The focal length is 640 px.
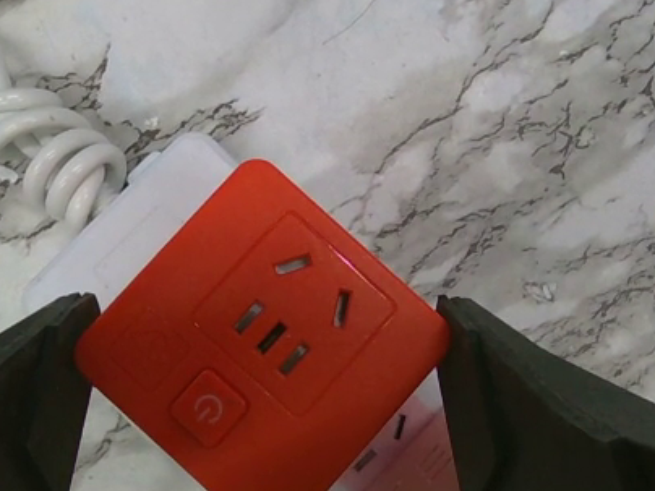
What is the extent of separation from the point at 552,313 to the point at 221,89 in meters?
0.140

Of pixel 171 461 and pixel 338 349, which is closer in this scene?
pixel 338 349

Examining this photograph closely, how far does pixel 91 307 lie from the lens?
0.147 metres

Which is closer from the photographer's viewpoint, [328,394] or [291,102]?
[328,394]

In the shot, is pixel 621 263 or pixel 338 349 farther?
pixel 621 263

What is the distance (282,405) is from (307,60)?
13.4cm

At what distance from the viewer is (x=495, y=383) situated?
0.367ft

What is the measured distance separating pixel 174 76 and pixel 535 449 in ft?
0.577

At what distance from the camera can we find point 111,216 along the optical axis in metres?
0.190

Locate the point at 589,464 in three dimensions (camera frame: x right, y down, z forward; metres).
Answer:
(0.031, 0.026, 0.078)

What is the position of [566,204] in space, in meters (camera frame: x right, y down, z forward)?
(0.083, -0.014, 0.225)

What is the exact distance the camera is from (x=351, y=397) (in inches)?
5.16

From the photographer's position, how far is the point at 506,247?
22.5 cm

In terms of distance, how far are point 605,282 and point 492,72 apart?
3.29 inches

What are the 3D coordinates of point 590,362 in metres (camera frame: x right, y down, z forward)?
(0.092, 0.041, 0.227)

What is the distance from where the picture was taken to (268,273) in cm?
13.2

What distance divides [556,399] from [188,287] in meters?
0.074

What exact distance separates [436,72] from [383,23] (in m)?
0.025

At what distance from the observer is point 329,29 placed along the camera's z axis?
222 millimetres

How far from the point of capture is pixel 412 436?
0.189 meters

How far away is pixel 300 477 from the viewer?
0.426 feet
